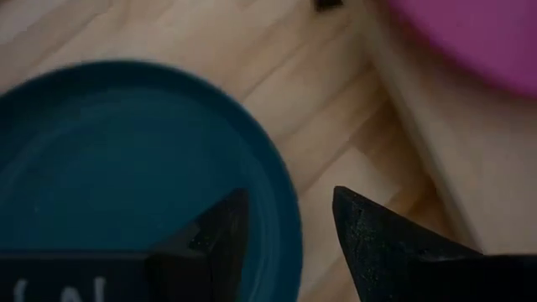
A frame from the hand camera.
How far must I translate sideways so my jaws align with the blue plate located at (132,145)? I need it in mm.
left 90
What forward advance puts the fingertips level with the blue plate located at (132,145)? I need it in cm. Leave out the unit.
5.2
